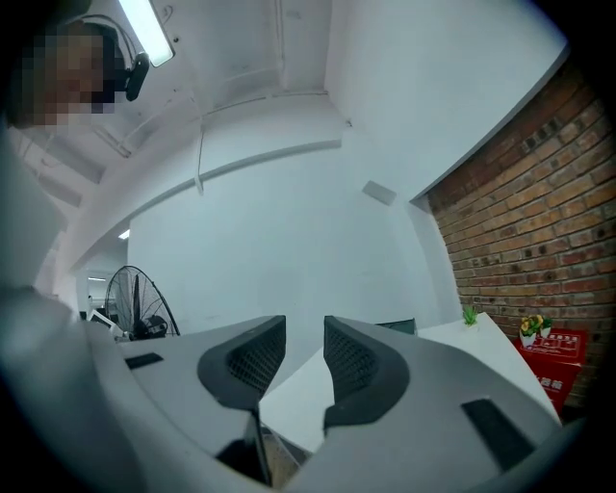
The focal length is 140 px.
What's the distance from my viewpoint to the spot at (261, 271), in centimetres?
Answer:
Depth: 94.3 cm.
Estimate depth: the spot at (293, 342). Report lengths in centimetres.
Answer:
Around 83.5 cm.
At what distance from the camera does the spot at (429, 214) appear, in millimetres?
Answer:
877 mm, roughly.
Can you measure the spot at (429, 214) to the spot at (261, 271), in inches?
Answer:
It's about 50.5 in.
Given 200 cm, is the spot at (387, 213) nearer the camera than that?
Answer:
yes
